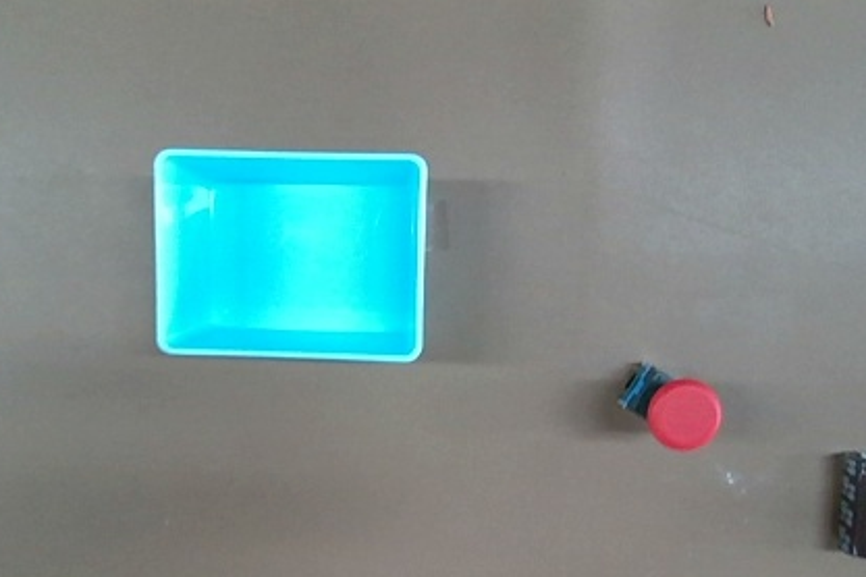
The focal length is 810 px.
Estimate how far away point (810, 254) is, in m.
0.48
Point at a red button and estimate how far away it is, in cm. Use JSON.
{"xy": [684, 416], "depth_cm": 42.2}
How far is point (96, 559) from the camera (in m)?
0.53
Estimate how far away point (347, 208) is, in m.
0.49
